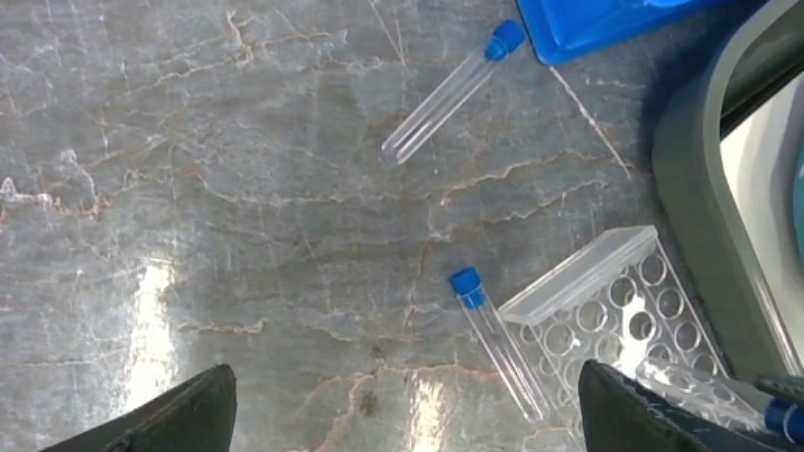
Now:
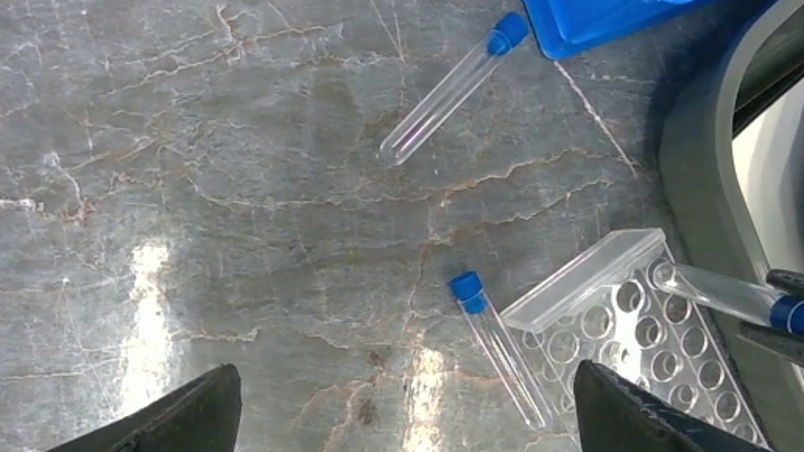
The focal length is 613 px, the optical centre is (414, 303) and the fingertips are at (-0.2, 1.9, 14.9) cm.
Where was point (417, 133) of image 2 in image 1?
[417, 134]
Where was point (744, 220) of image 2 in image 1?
[733, 219]
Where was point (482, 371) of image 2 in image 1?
[481, 365]
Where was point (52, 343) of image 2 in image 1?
[65, 332]
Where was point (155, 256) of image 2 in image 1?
[165, 249]
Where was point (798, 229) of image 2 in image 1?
[787, 228]
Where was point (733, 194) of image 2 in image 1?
[722, 193]
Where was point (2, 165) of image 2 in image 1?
[21, 162]
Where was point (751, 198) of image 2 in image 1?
[741, 198]
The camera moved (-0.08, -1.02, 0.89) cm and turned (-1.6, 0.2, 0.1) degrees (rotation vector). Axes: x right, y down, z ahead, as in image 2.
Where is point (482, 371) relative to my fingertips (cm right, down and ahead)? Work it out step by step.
Match in image 1: (481, 365)
Lens distortion: small
With the camera's turn undone = (481, 365) rotated by (1.6, -0.2, -0.1) degrees = (479, 348)
Shift in y = 348 − 371 = -23 px
Pixels from centre = 348 − 303 = 45 px
Depth = (focal length × move down − pixels from centre × move ahead) ÷ shift = (613 × (-1.02) − 45 × 0.89) ÷ (-23) = (-625.26 − 40.05) ÷ (-23) = -665.31 ÷ (-23) = 28.9 cm
Right of the camera = (x − centre x) × depth ÷ focal length = (482 − 414) × 28.9 ÷ 613 = 3.2 cm
Down from the camera = (y − centre y) × depth ÷ focal length = (371 − 303) × 28.9 ÷ 613 = 3.2 cm
From the fingertips = (right, down, depth) − fingertips = (3.2, 3.2, 28.9) − (-0.2, 1.9, 14.9) = (3.4, 1.3, 14.0) cm
Between the fingers? no
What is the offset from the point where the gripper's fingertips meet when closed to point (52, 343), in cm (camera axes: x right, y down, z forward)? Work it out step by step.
Match in image 1: (65, 332)
Lens distortion: small
With the camera's turn undone = (65, 332) rotated by (1.6, -0.2, -0.1) degrees = (63, 316)
Shift in y = 316 − 343 = -27 px
Pixels from centre = 316 − 303 = 13 px
Depth = (focal length × move down − pixels from centre × move ahead) ÷ shift = (613 × (-1.02) − 13 × 0.89) ÷ (-27) = (-625.26 − 11.57) ÷ (-27) = -636.83 ÷ (-27) = 23.6 cm
Right of the camera ≈ -14.1 cm
Down from the camera ≈ 1.6 cm
From the fingertips = (right, down, depth) − fingertips = (-14.1, 1.6, 23.6) − (-0.2, 1.9, 14.9) = (-13.9, -0.3, 8.7) cm
Between the fingers? no
